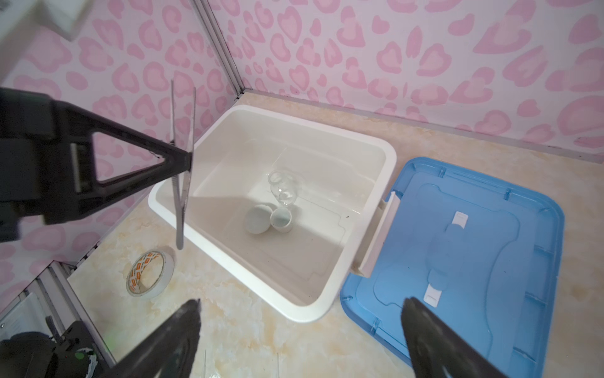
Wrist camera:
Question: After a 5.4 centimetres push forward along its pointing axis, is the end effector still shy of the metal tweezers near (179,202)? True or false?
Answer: True.

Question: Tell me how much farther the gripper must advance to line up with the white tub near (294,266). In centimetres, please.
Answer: 23.3 centimetres.

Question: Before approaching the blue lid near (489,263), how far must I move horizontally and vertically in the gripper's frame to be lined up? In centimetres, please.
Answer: 29.9 centimetres to the right and 15.6 centimetres down.

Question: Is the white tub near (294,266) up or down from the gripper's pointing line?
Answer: Down.

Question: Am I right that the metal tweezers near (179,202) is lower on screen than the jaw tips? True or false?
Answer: False.

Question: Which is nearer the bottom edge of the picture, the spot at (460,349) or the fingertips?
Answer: The spot at (460,349).

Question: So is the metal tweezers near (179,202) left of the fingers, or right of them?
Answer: Left.

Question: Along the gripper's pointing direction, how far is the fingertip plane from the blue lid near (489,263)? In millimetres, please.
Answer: 181 millimetres.

